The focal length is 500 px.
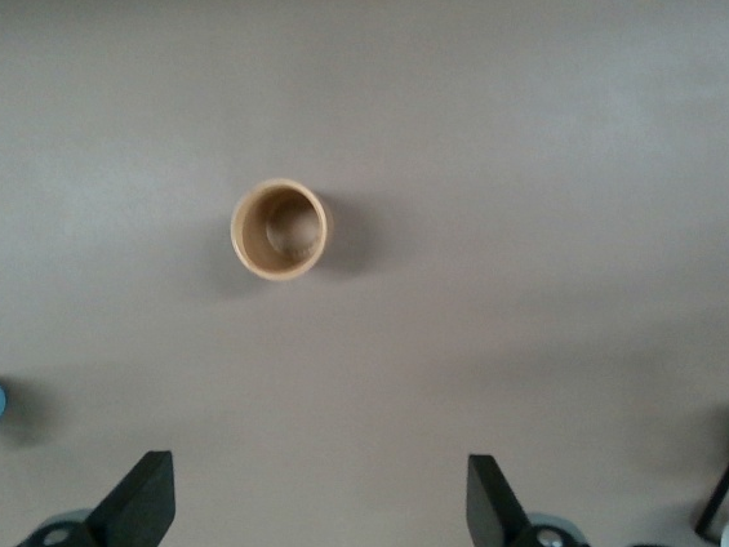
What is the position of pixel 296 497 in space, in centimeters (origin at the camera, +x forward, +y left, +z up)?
(58.0, 8.1, -26.4)

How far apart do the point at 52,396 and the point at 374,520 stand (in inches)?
15.83

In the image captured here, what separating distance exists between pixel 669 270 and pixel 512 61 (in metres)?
0.28

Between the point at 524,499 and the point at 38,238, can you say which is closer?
the point at 38,238

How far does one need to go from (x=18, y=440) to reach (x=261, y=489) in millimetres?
289

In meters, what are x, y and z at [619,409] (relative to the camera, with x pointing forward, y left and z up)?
(0.570, -0.293, -0.156)

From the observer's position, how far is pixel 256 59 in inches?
20.42

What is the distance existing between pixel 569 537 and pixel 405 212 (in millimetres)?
452

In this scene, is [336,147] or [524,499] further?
[524,499]

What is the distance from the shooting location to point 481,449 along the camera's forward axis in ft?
1.89

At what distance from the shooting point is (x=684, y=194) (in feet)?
1.77

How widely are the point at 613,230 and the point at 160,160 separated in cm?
49.4

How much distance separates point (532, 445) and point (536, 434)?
0.048 ft

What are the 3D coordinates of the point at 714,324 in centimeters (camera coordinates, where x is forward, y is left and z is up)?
(55.8, -39.2, -5.7)

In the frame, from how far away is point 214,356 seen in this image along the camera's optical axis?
558 millimetres

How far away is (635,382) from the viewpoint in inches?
22.29

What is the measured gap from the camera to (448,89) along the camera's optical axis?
0.52 m

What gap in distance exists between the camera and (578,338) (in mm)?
559

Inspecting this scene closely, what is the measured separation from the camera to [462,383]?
564 millimetres

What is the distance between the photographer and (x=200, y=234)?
1.773 feet

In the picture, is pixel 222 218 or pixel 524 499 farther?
pixel 524 499
